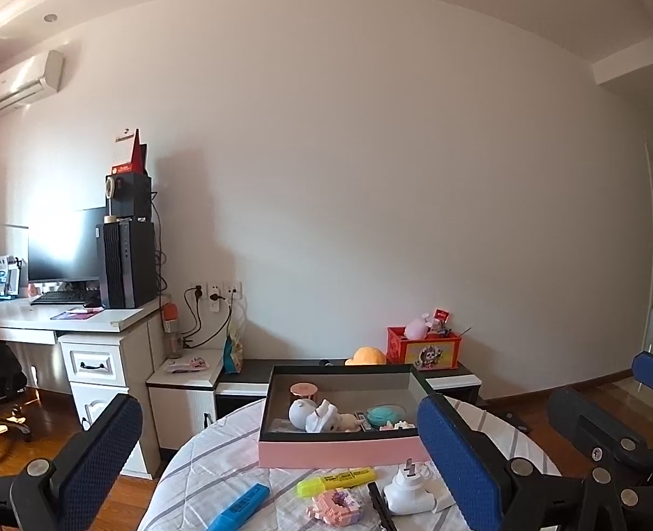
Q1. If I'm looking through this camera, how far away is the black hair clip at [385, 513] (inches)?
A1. The depth is 11.5 in.

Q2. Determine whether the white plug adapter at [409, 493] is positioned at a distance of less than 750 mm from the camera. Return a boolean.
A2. true

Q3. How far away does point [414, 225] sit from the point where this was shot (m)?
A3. Its depth is about 1.669 m.

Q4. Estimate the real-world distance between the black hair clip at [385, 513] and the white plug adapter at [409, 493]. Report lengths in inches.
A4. The distance is about 1.4 in.

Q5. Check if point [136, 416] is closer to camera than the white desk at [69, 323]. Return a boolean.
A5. true

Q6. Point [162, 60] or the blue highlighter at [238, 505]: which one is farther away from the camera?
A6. My answer is point [162, 60].

